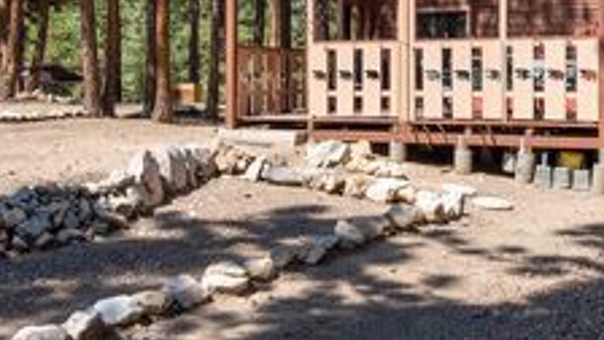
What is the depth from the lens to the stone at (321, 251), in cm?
558.2
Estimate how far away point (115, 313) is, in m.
4.25
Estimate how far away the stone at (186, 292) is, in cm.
464.8
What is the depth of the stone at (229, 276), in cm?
485.4
